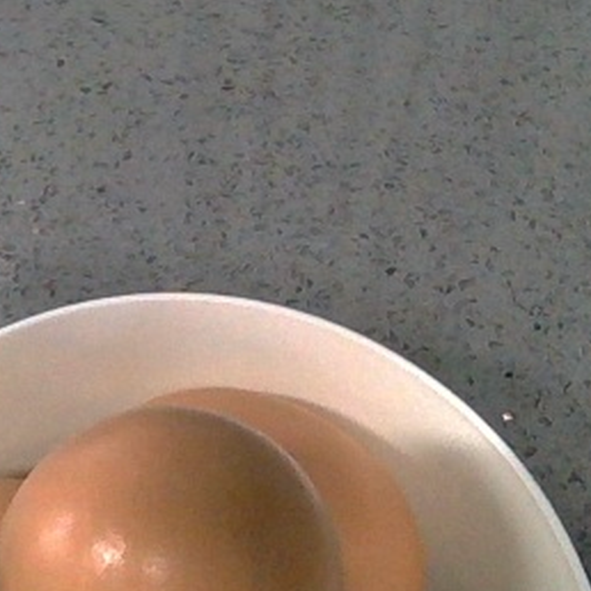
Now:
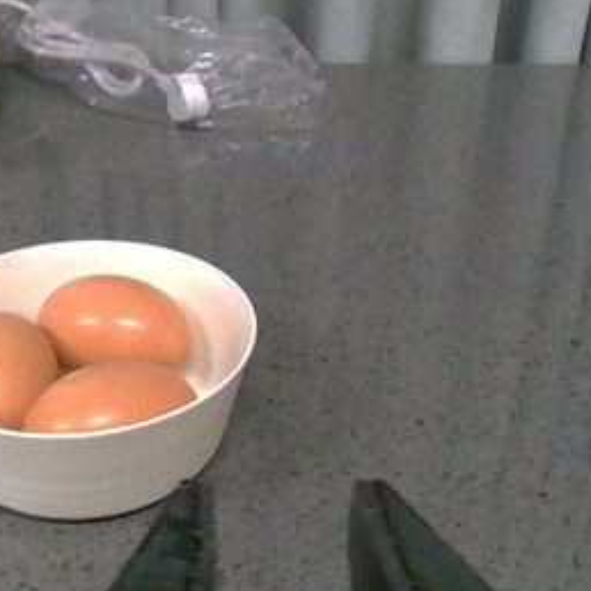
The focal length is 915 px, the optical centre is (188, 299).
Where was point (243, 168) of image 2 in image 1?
out of view
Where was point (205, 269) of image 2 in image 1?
[481, 462]
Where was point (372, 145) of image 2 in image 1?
out of view
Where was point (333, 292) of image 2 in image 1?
out of view
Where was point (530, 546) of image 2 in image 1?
out of view
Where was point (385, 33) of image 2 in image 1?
out of view
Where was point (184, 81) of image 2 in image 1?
out of view
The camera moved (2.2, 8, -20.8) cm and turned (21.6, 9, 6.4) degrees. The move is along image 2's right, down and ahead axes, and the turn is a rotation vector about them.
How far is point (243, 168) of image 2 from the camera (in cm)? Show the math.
Same point in image 1: out of view, so can't triangulate
Depth by eye ≈ 53.8 cm
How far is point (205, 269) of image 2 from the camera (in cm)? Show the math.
Same point in image 1: (481, 462)
Lens distortion: small
With the camera's turn undone = (481, 462) rotated by (-21.6, -9, -6.4) degrees = (396, 816)
Parallax in y = 816 - 269 = 547 px
Pixels from centre = 816 - 299 = 517 px
Depth = (focal length * move down - pixels from centre * move ahead) / parallax = (915 * 8 - 517 * (-20.8)) / 547 = (7320 - (-10753.6)) / 547 = 18073.6 / 547 = 33.0 cm
